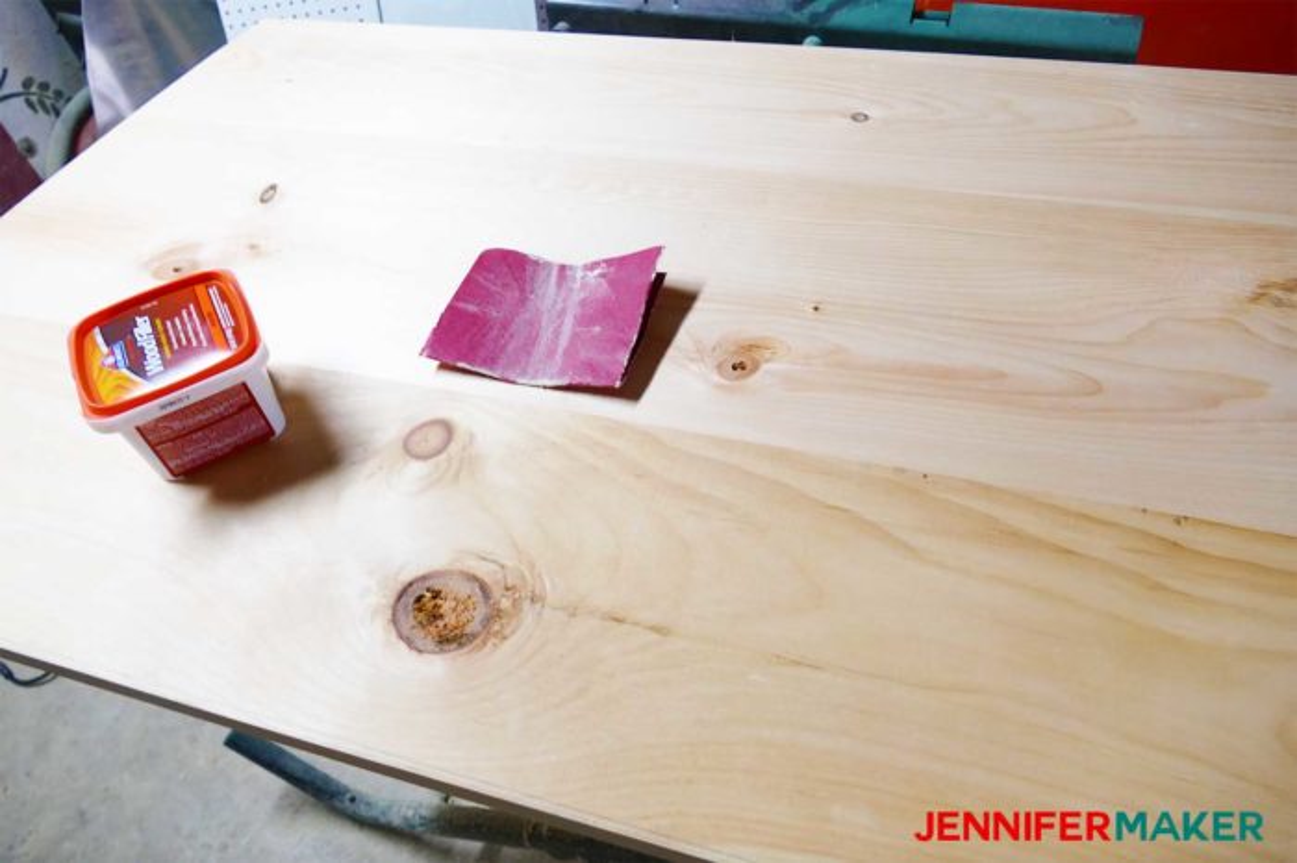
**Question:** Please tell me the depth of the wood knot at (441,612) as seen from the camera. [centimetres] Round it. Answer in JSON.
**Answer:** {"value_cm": 44}

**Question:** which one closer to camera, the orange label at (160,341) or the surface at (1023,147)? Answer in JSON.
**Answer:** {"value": "orange label at (160,341)"}

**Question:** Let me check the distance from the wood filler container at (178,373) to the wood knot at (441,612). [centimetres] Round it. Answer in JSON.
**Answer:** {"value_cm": 16}

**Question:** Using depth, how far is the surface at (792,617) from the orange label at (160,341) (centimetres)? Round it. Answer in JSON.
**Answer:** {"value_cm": 31}

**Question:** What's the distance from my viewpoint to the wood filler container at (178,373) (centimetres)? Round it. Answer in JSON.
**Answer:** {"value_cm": 47}

